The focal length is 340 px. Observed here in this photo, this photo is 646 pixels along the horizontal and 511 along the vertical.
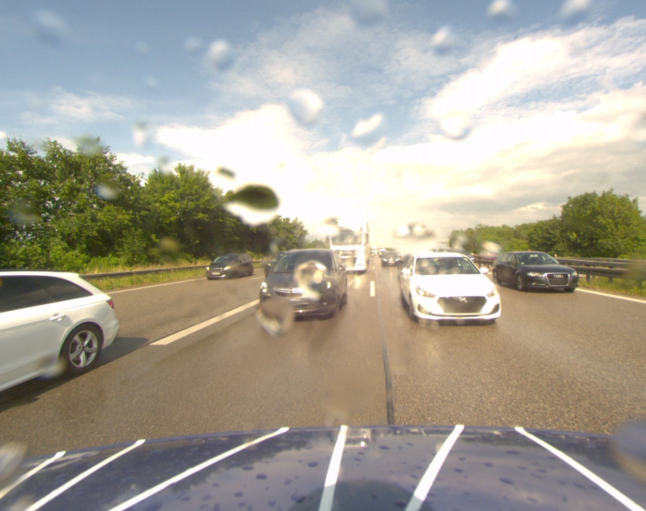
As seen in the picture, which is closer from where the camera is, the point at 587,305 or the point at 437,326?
the point at 437,326

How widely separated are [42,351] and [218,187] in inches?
1236

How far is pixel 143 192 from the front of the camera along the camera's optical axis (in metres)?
26.1

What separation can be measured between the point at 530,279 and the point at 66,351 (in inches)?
484

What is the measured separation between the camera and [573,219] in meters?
55.6

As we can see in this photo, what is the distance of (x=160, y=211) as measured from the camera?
2592 cm

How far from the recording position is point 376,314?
8.91 m

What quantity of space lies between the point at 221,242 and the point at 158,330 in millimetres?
31774

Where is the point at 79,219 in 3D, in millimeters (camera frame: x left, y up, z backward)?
(13914, 2035, -20600)

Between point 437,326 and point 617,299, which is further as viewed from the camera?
point 617,299

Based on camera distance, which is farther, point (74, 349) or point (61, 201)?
point (61, 201)

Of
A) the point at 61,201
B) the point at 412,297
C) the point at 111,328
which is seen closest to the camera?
the point at 111,328

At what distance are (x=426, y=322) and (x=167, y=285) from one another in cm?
1613

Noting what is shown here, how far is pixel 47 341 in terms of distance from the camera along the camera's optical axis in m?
4.19

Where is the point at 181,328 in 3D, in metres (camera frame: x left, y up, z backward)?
(3.19, -1.65, -7.98)

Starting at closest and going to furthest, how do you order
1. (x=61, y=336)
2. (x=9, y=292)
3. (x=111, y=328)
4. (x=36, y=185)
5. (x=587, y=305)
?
(x=9, y=292) → (x=61, y=336) → (x=111, y=328) → (x=587, y=305) → (x=36, y=185)

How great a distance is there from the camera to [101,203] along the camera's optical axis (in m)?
24.1

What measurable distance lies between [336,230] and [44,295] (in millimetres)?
19949

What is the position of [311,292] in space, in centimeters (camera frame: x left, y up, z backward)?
(22, -79, -731)

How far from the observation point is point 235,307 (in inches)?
420

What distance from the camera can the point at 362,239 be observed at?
2498cm

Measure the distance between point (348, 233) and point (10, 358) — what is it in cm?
2121

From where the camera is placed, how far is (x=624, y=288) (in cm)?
1077
